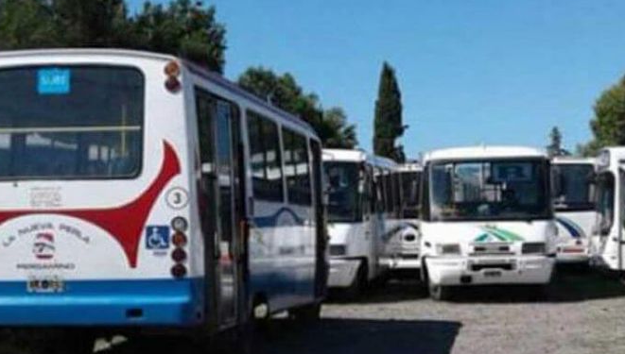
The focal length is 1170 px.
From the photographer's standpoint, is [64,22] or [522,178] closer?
[522,178]

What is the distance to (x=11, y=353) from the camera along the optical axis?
13.6 m

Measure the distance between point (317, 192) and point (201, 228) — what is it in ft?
22.1

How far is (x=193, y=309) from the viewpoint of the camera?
9994mm

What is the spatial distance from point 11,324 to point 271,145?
470 cm

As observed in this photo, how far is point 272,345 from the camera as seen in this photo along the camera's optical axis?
14.5 metres

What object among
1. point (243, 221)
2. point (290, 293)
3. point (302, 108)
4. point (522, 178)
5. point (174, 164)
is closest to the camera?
point (174, 164)

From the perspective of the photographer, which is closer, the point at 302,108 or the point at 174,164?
the point at 174,164

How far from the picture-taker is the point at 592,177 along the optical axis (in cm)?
2590

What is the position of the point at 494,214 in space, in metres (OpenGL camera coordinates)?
(3.22, -0.67, -20.75)

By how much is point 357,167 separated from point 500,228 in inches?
112

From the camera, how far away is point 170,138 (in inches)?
394

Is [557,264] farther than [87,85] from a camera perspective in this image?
Yes

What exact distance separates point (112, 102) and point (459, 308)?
1116 cm

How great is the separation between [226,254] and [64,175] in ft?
6.41

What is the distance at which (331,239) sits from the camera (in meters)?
20.7

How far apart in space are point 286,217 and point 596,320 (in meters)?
5.76

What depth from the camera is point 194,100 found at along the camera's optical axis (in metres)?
10.4

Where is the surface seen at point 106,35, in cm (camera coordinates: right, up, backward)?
(-924, 635, -5267)

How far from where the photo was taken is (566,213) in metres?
27.0

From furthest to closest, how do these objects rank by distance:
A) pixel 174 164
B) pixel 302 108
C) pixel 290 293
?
pixel 302 108 > pixel 290 293 > pixel 174 164

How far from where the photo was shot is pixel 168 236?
9943 mm

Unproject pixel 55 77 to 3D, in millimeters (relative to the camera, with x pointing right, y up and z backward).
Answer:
(-2255, 870, -10303)
